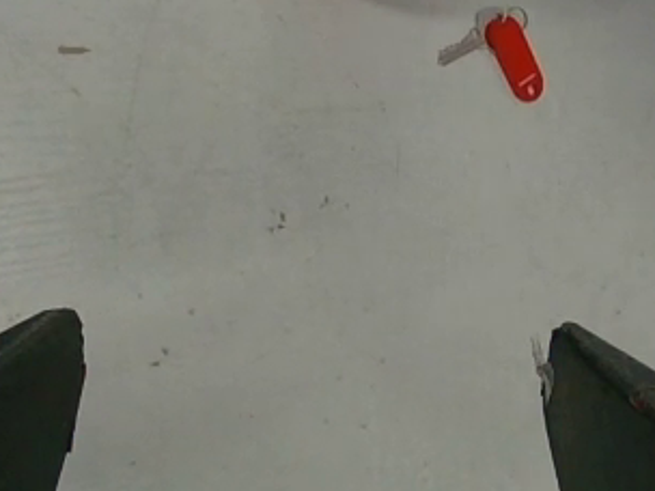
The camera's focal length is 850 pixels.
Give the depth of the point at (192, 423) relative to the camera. 356 millimeters
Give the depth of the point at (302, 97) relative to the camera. 391 millimeters
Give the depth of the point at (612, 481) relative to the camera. 110 millimeters
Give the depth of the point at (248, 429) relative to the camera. 367 millimeters
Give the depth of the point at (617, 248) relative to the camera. 477 millimeters
